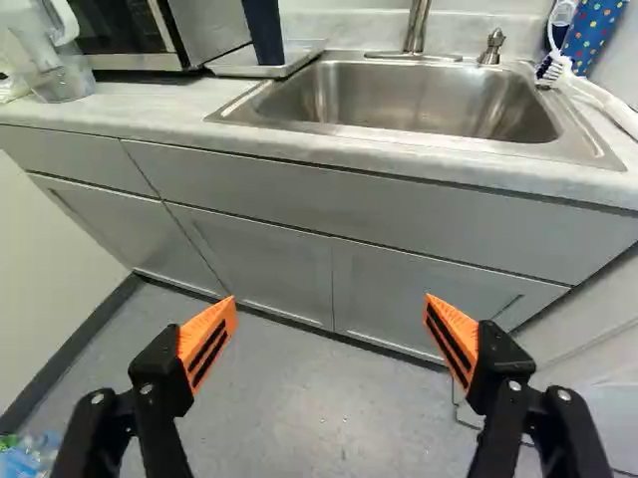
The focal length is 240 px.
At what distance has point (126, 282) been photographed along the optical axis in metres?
1.168

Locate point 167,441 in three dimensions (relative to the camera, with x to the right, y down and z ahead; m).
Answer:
(-0.058, 0.071, 0.086)

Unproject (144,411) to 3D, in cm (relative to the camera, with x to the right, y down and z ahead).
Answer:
(-7.4, 6.6, 9.5)

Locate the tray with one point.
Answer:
(298, 56)

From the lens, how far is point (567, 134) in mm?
340

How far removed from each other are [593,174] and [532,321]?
1.239 feet

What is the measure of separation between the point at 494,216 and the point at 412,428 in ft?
2.685

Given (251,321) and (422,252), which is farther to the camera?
(251,321)

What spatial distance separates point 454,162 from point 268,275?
595 millimetres

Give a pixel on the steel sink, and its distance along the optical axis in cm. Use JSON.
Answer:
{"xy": [409, 99], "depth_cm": 67.3}

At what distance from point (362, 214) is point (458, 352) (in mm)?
326

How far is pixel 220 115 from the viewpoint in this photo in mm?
436

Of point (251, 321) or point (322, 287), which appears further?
point (251, 321)

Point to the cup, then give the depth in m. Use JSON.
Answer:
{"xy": [264, 33], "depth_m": 0.562}

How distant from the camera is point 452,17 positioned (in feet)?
2.033

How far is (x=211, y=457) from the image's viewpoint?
0.777 m

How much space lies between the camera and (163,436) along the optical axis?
8.7cm

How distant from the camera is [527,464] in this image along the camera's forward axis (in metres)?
0.712

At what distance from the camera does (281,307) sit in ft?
3.122

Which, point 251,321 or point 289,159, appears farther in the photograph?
point 251,321
